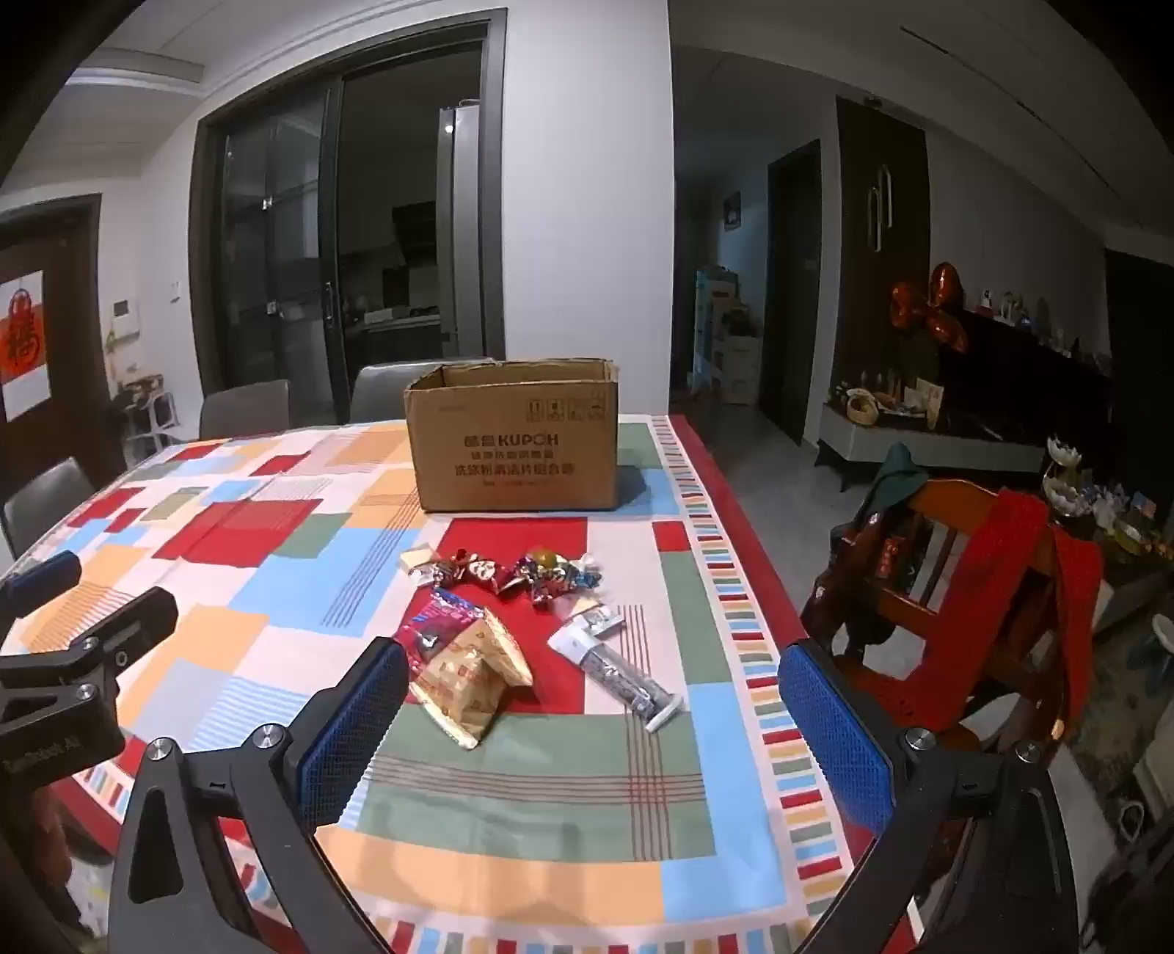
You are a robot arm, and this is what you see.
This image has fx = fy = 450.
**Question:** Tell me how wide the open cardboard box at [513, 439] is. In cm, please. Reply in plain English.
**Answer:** The width across the open cardboard box at [513, 439] works out to 23.0cm.

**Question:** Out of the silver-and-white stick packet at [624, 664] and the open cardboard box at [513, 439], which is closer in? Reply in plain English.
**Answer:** Between the silver-and-white stick packet at [624, 664] and the open cardboard box at [513, 439], the one that comes first in depth is the silver-and-white stick packet.

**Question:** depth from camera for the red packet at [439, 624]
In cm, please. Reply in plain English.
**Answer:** From the lens, the red packet at [439, 624] is about 31.7cm away.

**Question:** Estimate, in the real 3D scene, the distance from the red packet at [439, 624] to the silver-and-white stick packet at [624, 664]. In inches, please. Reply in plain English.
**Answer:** A string stretched from the red packet at [439, 624] to the silver-and-white stick packet at [624, 664] would measure 5.5in.

